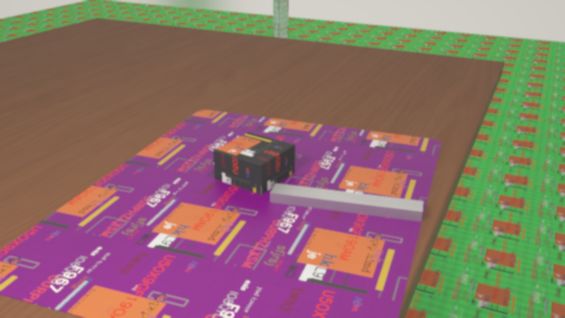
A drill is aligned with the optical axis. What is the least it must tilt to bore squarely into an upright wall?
about 25°

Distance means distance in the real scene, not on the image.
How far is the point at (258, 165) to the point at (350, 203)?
about 0.115 m

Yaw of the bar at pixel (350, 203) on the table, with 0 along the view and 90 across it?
about 75°

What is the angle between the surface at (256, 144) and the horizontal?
about 0°

